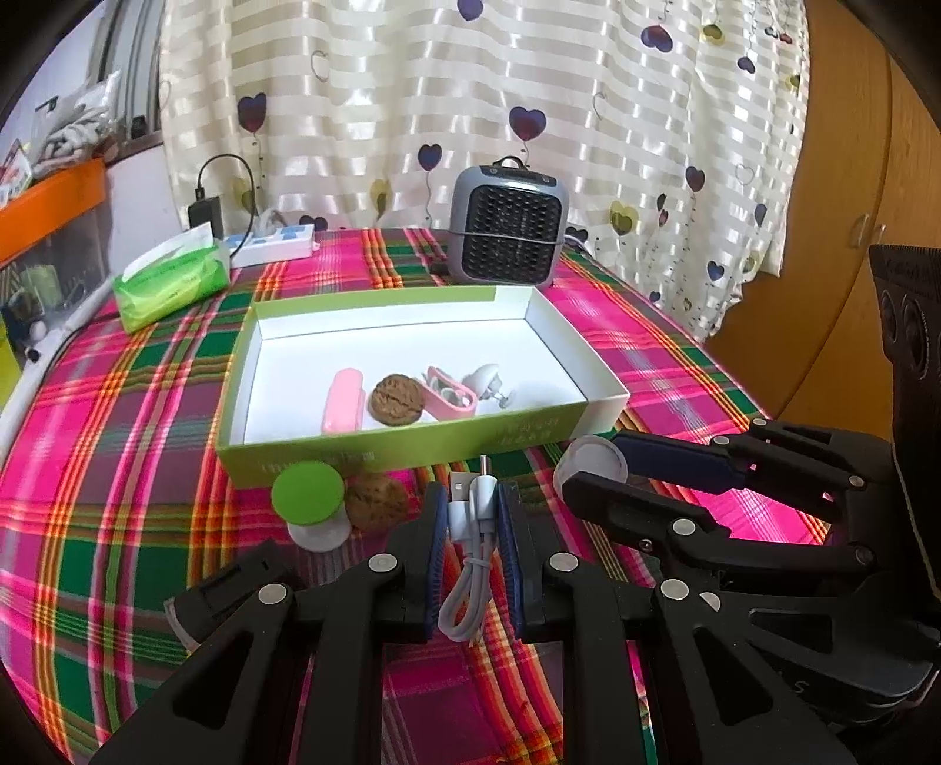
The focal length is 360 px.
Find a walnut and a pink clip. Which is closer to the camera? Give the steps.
Walnut: pixel (396, 401), depth ≈ 20.0 cm
Pink clip: pixel (450, 401), depth ≈ 22.4 cm
Comparison: 20.0 < 22.4
Closer to the camera: walnut
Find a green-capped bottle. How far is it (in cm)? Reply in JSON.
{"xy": [309, 501], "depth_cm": 13.8}
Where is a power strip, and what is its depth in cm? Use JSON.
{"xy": [274, 250], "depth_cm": 37.3}
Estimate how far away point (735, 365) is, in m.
0.82
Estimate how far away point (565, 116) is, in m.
0.44
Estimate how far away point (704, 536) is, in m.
0.08
